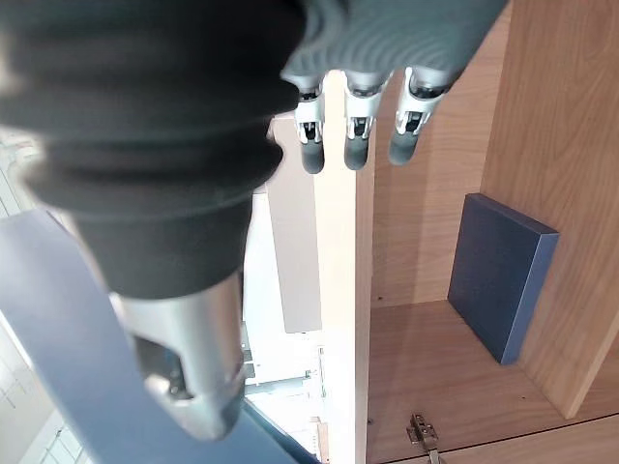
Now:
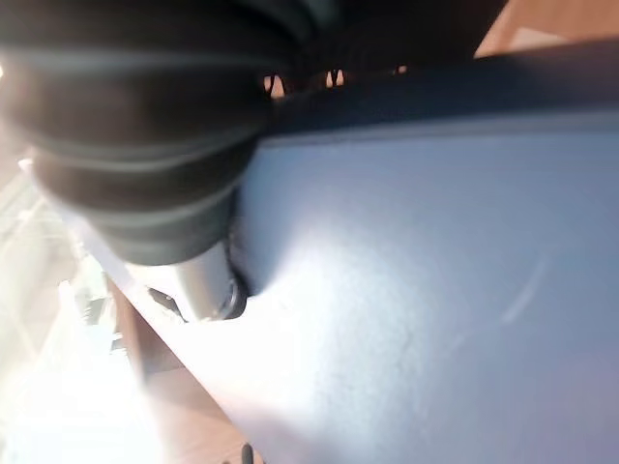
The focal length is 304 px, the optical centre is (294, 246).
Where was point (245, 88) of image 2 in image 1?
moved
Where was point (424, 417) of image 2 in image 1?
out of view
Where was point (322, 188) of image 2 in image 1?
out of view
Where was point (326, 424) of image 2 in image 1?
out of view
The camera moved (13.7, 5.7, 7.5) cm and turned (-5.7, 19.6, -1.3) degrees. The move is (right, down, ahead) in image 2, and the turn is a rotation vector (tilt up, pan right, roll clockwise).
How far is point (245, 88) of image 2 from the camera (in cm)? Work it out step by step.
In image 1: it moved, so can't triangulate
Depth ≈ 6.5 cm
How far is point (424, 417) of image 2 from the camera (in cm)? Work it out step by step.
In image 1: out of view, so can't triangulate
Depth ≈ 7.8 cm
